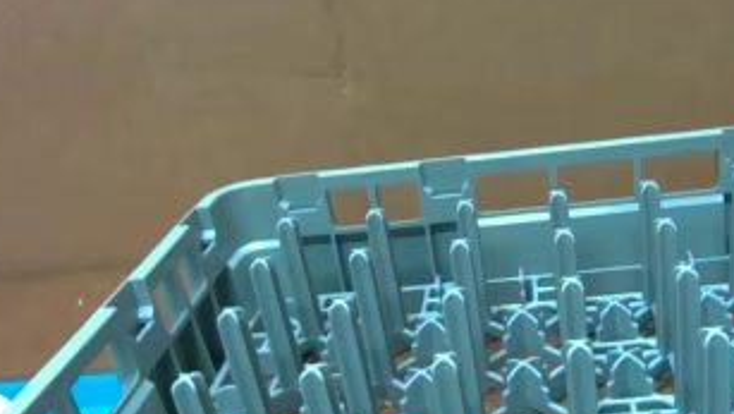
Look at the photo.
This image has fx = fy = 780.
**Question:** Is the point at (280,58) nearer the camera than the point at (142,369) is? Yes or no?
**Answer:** no

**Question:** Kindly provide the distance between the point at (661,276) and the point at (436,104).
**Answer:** 251 mm

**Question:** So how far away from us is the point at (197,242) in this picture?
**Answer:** 472 mm

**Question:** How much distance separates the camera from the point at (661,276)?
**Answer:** 409 mm

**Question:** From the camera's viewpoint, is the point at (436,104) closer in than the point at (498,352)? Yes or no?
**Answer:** no

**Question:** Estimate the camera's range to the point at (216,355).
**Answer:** 460 mm

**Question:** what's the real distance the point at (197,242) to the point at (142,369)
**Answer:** 97 mm

